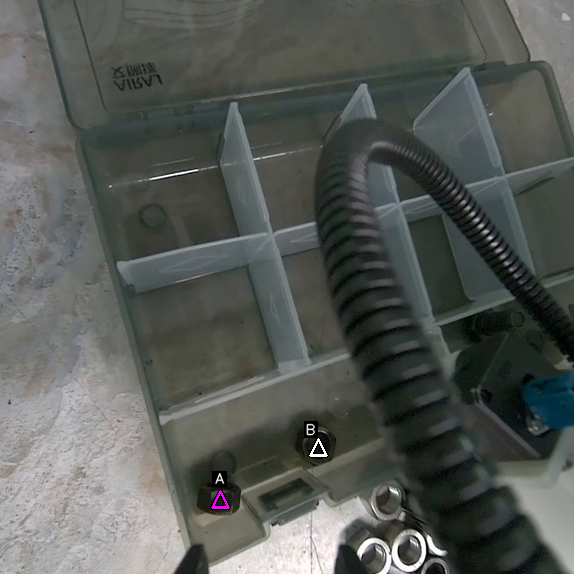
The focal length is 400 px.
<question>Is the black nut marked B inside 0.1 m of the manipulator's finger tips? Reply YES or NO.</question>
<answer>NO</answer>
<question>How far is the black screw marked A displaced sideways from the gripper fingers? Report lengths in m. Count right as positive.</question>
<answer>-0.024</answer>
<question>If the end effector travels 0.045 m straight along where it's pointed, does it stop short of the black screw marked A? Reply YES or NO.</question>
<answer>YES</answer>
